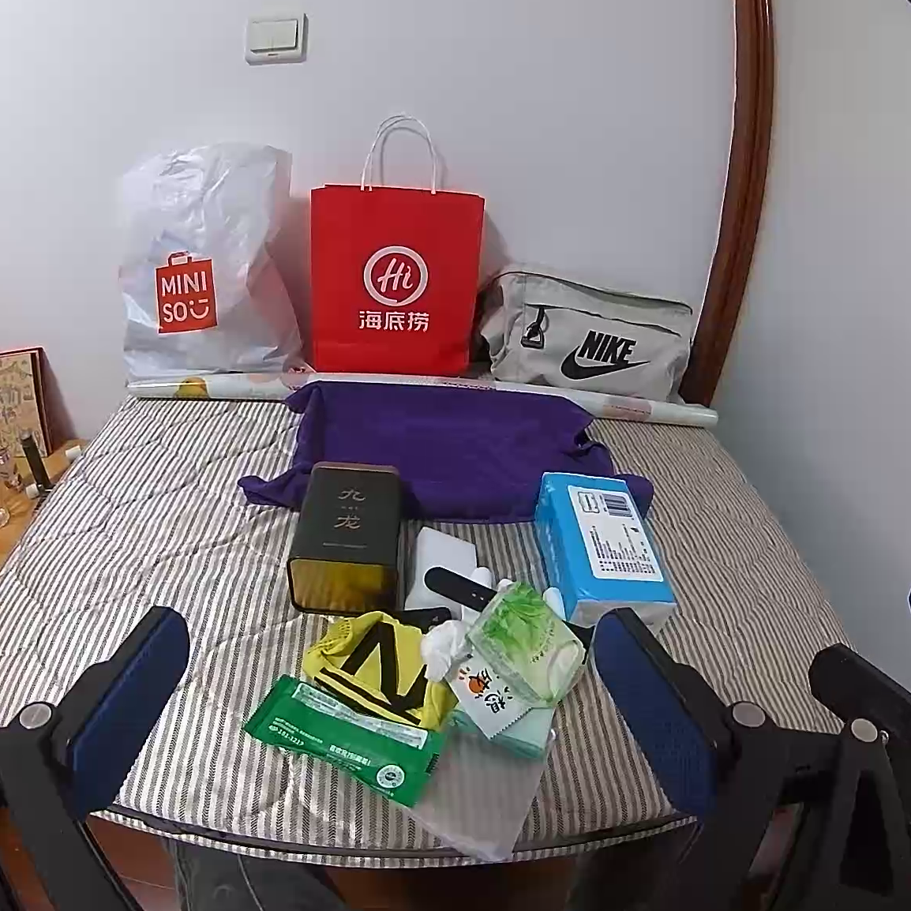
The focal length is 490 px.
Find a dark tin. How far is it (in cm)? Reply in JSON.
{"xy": [350, 541], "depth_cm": 35.0}
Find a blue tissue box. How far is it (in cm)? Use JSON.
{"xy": [607, 541], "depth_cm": 36.8}
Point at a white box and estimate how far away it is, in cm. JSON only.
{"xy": [441, 564], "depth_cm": 37.1}
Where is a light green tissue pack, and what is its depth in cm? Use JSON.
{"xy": [524, 643], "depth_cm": 28.4}
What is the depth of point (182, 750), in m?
0.264
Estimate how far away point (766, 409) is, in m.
0.650
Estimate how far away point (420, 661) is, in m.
0.326
